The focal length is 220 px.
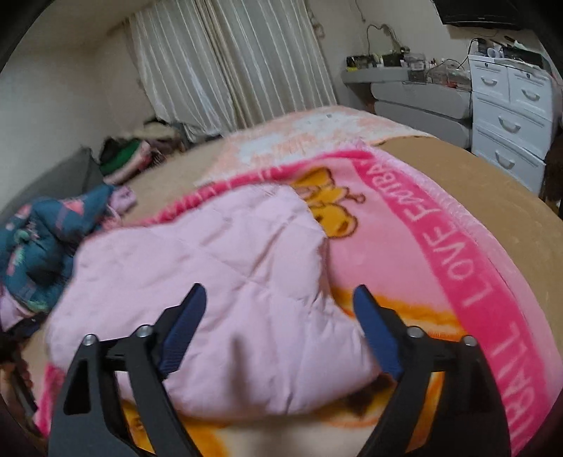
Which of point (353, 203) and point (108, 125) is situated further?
point (108, 125)

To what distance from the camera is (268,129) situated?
1.167 metres

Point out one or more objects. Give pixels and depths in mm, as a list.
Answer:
- blanket (457, 274): 183 mm
- grey shelf (415, 87): 1053 mm

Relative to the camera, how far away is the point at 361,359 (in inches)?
4.41

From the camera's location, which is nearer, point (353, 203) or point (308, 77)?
point (353, 203)

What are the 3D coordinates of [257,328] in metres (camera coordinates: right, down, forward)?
(-0.016, 0.067, 0.138)

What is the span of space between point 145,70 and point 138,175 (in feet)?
4.822

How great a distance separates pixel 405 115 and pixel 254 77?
5.451 feet

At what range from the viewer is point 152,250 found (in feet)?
0.762

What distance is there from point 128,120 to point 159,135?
87.6 cm

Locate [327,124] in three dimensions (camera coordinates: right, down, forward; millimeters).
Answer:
(209, -475, 865)

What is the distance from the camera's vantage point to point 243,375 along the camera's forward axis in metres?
0.116

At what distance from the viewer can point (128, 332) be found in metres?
0.143

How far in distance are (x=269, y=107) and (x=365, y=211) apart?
2384 millimetres

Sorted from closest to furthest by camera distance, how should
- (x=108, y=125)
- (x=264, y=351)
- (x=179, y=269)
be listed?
(x=264, y=351) < (x=179, y=269) < (x=108, y=125)

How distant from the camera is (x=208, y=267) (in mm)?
188

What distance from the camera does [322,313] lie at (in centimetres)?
13.5

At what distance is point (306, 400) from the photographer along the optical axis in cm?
10.4
